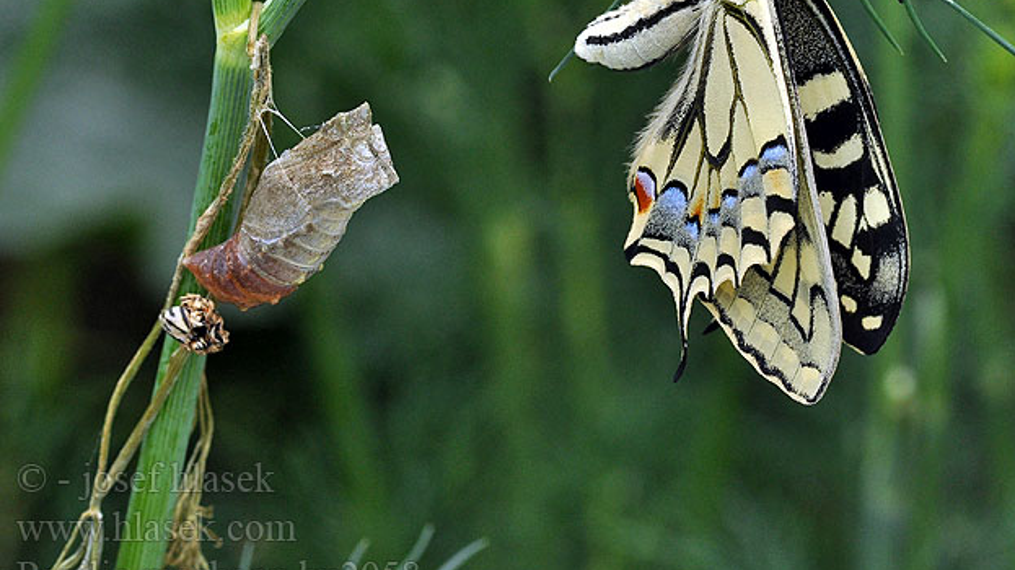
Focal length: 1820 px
the brown chrysalis shell at pixel (298,212) camera range (inches) = 6.5
Euclidean distance the butterfly at pixel (758,147) to the brown chrysalis shell at pixel (298,212) (inches) = 2.4
estimated depth of the spot at (248,140) (inches) = 6.6
nearer of the spot at (183,344) and the butterfly at pixel (758,147) = spot at (183,344)
the spot at (347,147) z distance from camera (inches) = 6.6
the spot at (742,170) distance to camera (inches) = 8.2
